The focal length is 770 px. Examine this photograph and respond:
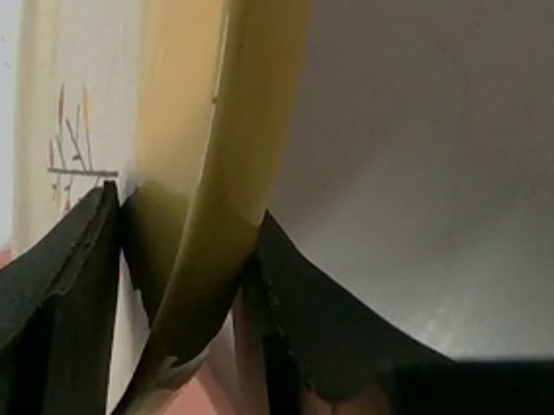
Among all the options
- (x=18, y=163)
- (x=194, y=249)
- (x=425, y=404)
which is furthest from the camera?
(x=18, y=163)

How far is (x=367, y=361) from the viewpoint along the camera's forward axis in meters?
0.07

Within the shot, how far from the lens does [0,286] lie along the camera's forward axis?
94 millimetres

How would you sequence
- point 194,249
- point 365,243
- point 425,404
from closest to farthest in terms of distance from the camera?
1. point 425,404
2. point 194,249
3. point 365,243

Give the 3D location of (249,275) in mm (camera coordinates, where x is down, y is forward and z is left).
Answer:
(9, 106, 4)

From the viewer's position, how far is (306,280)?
0.325 ft

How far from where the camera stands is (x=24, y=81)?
0.904 ft

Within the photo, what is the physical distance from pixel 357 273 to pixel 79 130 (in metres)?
0.10

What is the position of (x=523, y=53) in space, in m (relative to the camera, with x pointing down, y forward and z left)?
(-0.034, 0.171, -0.054)

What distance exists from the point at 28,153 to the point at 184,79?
0.18m

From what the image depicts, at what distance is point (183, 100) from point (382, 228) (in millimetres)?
95

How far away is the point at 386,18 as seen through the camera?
190 mm

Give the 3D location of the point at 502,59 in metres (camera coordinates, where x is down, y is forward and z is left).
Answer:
(-0.033, 0.174, -0.050)

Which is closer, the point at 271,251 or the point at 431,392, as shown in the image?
the point at 431,392

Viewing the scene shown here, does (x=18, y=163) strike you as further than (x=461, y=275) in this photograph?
Yes

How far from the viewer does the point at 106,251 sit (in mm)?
119

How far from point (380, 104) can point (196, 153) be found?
99mm

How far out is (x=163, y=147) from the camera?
0.12m

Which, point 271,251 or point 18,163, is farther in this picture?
point 18,163

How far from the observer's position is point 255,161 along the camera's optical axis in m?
0.10

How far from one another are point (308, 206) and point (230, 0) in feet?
0.39

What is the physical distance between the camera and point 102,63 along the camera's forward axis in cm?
23.7

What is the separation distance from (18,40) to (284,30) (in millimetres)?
218
